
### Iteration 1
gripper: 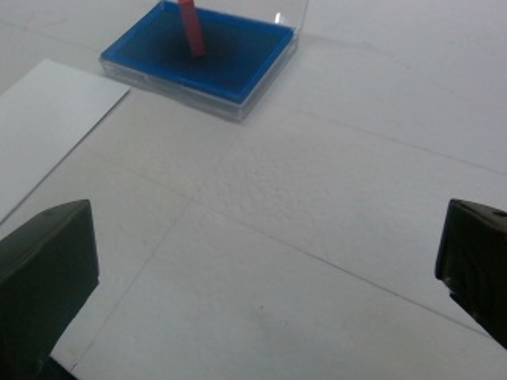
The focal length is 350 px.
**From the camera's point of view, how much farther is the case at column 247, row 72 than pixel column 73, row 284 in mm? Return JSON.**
{"estimate_mm": 166}

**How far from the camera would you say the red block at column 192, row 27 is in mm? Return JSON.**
{"estimate_mm": 238}

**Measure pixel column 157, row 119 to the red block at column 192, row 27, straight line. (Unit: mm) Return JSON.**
{"estimate_mm": 69}


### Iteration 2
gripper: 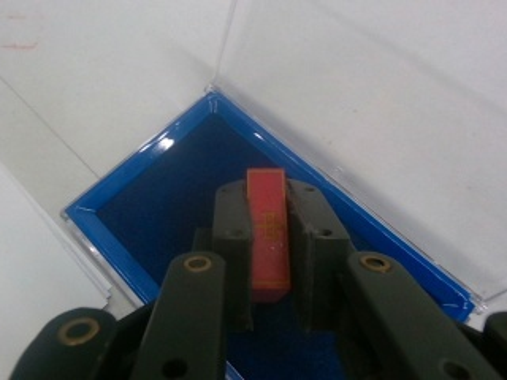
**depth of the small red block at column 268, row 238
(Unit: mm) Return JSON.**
{"estimate_mm": 92}

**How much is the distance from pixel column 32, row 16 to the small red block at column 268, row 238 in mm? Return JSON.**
{"estimate_mm": 202}


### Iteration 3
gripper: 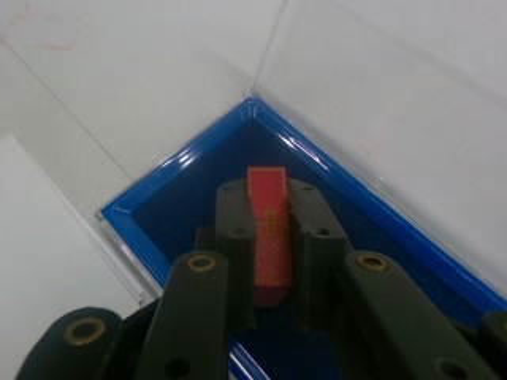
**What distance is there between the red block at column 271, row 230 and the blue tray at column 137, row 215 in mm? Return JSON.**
{"estimate_mm": 61}

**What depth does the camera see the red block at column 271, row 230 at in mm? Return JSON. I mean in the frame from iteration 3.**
{"estimate_mm": 93}

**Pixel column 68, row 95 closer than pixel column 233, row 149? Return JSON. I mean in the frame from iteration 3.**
{"estimate": false}


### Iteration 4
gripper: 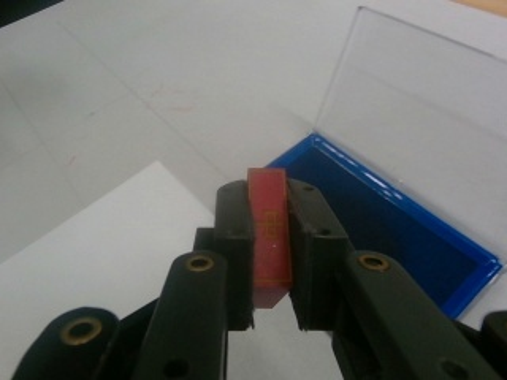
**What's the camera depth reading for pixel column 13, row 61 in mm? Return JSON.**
{"estimate_mm": 367}


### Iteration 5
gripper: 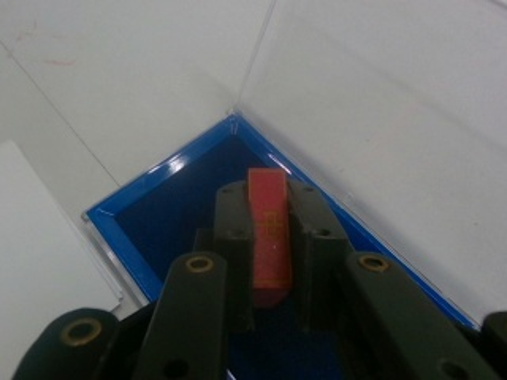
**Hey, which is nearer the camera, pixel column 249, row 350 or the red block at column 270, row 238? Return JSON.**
{"estimate": "red block at column 270, row 238"}

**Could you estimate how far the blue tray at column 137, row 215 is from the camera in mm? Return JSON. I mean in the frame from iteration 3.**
{"estimate_mm": 129}

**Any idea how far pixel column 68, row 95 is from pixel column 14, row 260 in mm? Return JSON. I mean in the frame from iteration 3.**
{"estimate_mm": 86}


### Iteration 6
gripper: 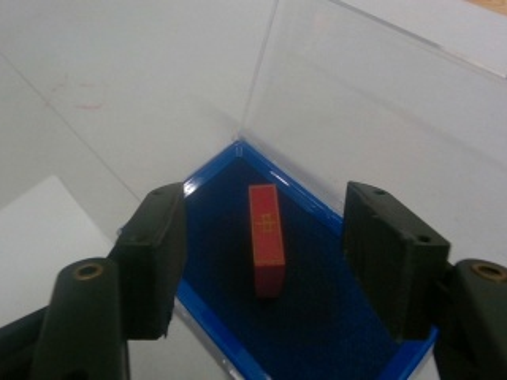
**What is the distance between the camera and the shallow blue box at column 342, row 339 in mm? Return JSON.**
{"estimate_mm": 142}

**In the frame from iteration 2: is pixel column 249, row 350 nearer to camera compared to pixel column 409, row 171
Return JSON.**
{"estimate": true}

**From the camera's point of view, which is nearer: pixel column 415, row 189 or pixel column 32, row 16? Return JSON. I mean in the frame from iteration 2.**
{"estimate": "pixel column 415, row 189"}

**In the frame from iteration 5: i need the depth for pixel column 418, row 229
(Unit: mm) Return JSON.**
{"estimate_mm": 162}

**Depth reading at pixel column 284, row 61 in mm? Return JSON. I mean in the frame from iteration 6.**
{"estimate_mm": 257}

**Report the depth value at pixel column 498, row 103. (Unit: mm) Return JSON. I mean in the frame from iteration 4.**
{"estimate_mm": 247}

